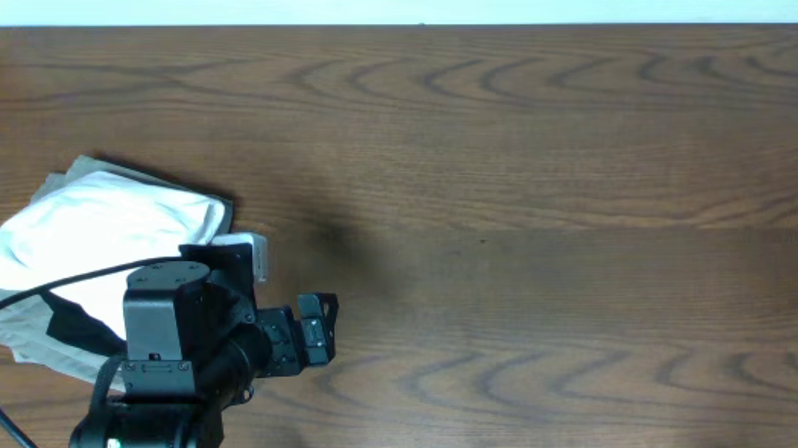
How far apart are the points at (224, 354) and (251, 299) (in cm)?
16.5
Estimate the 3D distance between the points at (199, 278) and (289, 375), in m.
0.15
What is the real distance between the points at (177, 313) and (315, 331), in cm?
15.5
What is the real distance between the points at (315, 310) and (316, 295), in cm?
1.4
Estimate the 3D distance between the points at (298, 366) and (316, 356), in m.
0.02
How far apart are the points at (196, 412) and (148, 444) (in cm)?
3.8
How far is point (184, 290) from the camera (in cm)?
48.9
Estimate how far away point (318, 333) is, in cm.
61.5
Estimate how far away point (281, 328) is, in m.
0.60
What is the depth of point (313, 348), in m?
0.62
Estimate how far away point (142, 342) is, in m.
0.48
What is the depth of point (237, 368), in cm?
55.9
